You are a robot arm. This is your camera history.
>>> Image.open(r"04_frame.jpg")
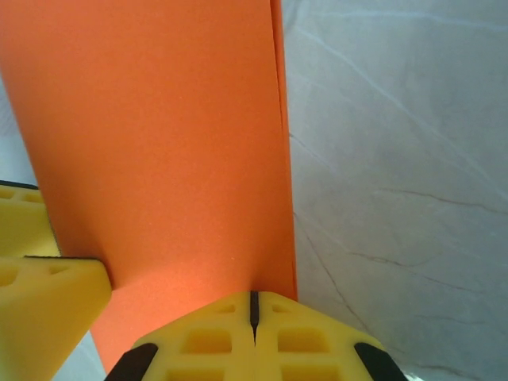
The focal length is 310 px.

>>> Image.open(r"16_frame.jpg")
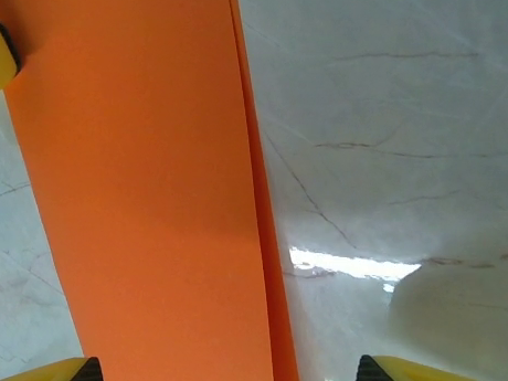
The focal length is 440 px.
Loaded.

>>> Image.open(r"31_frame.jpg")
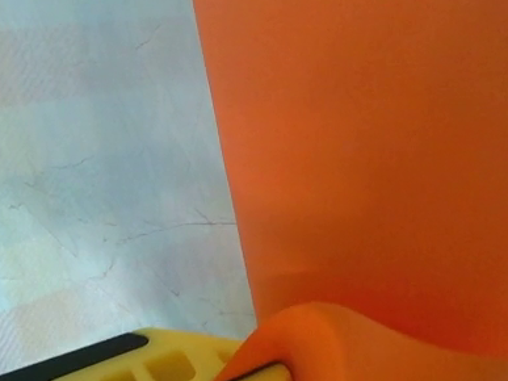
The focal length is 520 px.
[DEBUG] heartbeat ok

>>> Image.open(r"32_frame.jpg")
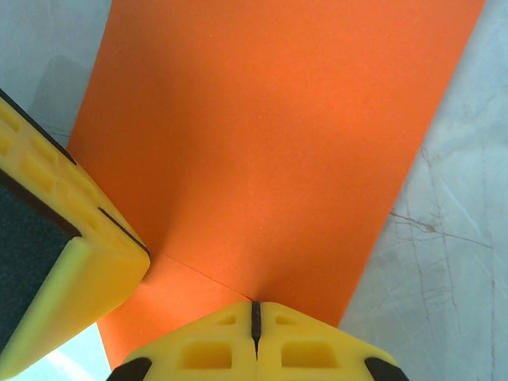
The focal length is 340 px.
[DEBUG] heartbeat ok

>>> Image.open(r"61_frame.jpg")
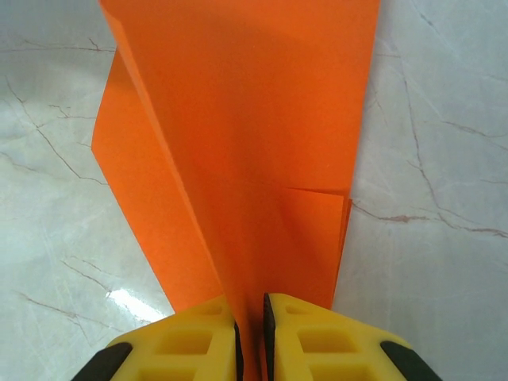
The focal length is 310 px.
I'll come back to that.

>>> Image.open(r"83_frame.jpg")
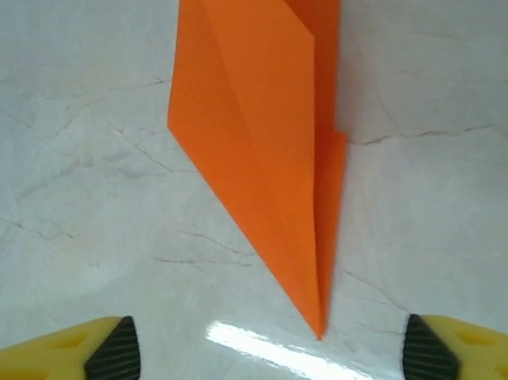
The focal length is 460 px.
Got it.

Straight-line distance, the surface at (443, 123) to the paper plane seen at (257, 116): 78mm.
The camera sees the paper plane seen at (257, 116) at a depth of 201mm.
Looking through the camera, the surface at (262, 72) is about 194mm away.
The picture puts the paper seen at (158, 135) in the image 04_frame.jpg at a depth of 80mm.
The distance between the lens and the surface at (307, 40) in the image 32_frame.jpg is 89mm.
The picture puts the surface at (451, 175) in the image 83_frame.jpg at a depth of 186mm.
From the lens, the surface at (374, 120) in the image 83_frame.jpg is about 201mm away.
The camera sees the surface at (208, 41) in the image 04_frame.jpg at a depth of 68mm.
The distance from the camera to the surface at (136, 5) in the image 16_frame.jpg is 102mm.
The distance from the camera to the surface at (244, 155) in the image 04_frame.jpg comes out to 75mm.
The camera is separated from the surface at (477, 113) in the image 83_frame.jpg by 181mm.
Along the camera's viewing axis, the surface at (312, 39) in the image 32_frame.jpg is 88mm out.
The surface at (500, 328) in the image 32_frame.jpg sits 80mm from the camera.
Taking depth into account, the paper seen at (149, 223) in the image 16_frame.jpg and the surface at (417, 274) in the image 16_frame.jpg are 75mm apart.
